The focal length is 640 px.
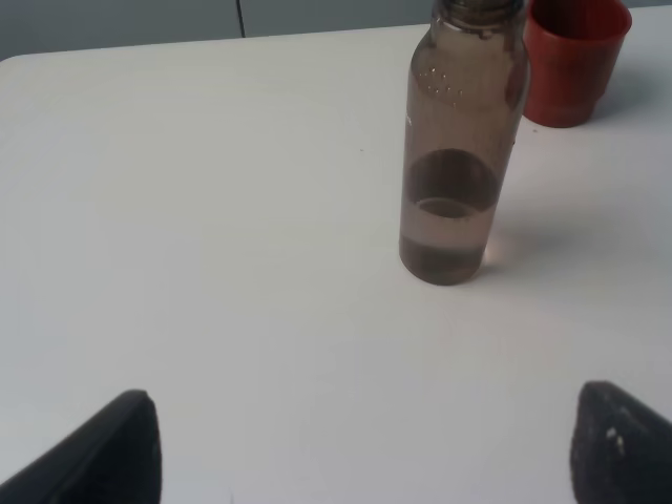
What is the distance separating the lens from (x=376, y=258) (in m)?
0.455

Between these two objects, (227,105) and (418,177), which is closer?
(418,177)

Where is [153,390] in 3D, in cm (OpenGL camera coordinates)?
(-11.0, -8.6, -39.1)

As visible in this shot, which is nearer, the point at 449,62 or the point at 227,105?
the point at 449,62

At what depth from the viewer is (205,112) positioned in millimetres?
558

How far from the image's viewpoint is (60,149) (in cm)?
52.9

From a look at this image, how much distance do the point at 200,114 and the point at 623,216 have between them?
1.157 ft

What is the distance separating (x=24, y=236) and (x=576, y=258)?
39.8cm

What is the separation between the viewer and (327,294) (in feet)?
1.428

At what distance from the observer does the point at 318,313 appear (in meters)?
0.426

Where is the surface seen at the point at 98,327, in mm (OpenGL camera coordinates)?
(-154, -51, -420)

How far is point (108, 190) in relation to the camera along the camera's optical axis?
0.499 m

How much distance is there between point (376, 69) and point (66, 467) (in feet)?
1.828

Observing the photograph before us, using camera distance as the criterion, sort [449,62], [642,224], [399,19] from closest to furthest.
1. [449,62]
2. [642,224]
3. [399,19]

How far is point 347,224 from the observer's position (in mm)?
476

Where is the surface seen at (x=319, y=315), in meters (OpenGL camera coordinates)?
(-0.010, -0.045, -0.424)

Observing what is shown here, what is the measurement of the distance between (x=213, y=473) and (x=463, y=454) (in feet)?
0.462

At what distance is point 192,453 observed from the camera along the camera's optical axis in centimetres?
36.6

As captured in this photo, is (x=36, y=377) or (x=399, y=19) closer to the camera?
(x=36, y=377)

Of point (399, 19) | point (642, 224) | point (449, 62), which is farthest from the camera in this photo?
point (399, 19)

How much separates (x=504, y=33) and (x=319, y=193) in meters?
0.225

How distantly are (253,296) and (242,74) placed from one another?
0.252 m

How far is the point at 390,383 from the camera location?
0.393 meters
